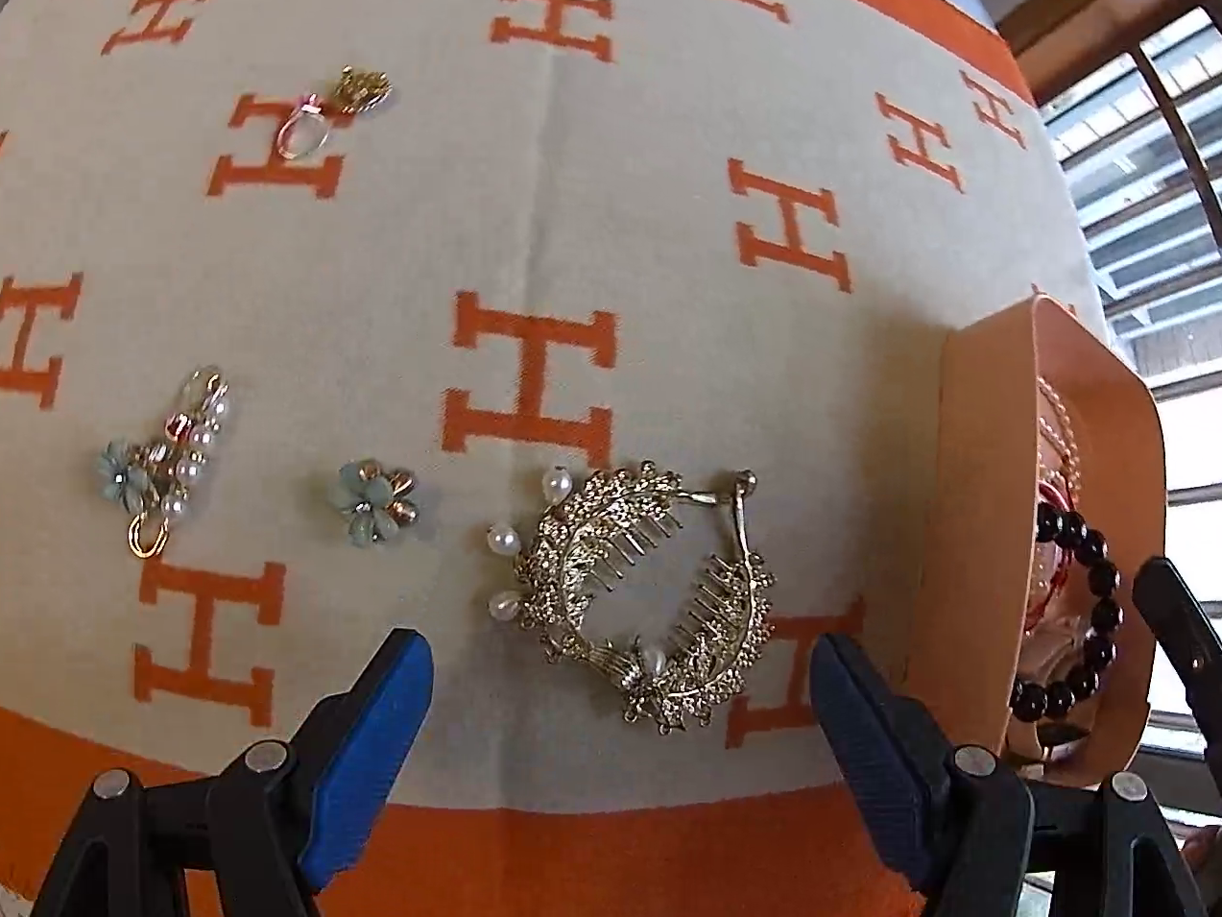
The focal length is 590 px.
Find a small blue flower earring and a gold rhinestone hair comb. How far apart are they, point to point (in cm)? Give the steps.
Small blue flower earring: pixel (369, 494), depth: about 13.9 cm
Gold rhinestone hair comb: pixel (604, 524), depth: about 15.7 cm
Difference across the image: about 5.9 cm
Depth difference = 15.7 - 13.9 = 1.8 cm
Distance = sqrt(difference across the image^2 + depth difference^2) = sqrt(5.9^2 + 1.8^2) = 6.2 cm
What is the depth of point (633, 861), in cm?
14.9
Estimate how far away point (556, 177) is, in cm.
16.4
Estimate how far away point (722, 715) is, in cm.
16.2
